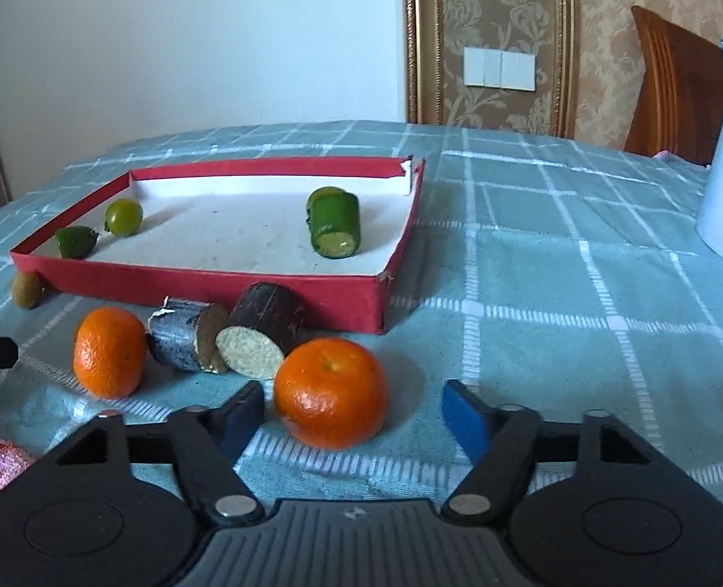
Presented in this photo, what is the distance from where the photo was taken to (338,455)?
14.3 centimetres

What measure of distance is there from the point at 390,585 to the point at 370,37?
0.951m

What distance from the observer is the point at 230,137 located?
1.962 ft

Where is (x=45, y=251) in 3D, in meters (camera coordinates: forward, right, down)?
(0.272, -0.283, -0.038)

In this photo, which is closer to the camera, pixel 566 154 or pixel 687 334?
pixel 687 334

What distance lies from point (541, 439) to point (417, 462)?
69 millimetres

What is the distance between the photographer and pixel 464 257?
25.8 centimetres

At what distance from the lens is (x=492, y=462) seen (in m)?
0.069

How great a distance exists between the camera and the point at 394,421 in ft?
0.510

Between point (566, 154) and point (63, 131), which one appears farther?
point (63, 131)

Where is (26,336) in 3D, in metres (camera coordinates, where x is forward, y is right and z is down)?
(0.201, -0.230, 0.030)

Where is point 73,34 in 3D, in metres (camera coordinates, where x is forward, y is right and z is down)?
(0.660, -0.744, -0.677)

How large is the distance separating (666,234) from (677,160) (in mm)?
715

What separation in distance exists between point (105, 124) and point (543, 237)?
1.056 m

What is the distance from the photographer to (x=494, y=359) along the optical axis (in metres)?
0.182

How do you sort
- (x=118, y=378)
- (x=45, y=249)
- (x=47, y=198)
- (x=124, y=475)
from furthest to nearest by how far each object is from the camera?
(x=47, y=198), (x=45, y=249), (x=118, y=378), (x=124, y=475)

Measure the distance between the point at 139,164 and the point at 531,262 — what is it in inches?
21.97

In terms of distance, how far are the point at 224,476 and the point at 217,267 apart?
0.212m

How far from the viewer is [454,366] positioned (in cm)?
18.0

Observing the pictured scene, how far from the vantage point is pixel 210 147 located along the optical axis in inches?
21.00

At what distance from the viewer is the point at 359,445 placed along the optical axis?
0.146 meters

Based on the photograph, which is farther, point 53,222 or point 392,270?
point 53,222

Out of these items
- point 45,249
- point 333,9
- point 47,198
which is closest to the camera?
point 45,249
